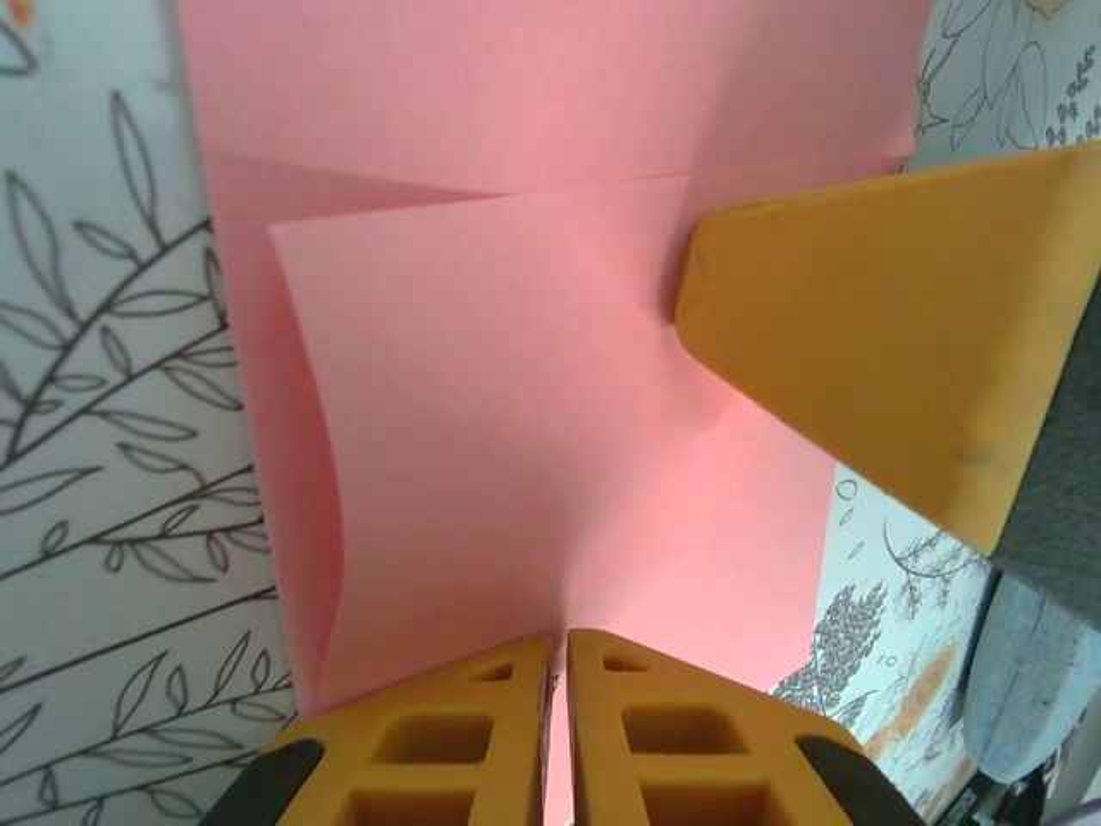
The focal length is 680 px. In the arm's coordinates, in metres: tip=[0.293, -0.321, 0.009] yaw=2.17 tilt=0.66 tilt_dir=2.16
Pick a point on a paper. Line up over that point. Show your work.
Paper: at (637, 486)
Spot straight below the gripper: (551, 660)
Error right in the picture ≈ 0.015 m
Error up in the picture ≈ 0.024 m
Picture right, in the arm's axes = (cos(yaw), sin(yaw)) = (cos(2.17), sin(2.17)) = (-0.564, 0.826)
Picture up, in the arm's axes = (-sin(yaw), cos(yaw)) = (-0.826, -0.564)
Move = error right × picture right + error up × picture up = 0.015 × (-0.564, 0.826) + 0.024 × (-0.826, -0.564) = (-0.028, -0.001) m
Goal = tip + move = (0.293, -0.321) + (-0.028, -0.001) = (0.265, -0.322) m
Length of the move = √((-0.028)² + (-0.001)²) = 0.028 m
Lined up to begin with (within 0.02 m)? 0.028 ≥ 0.02, so no
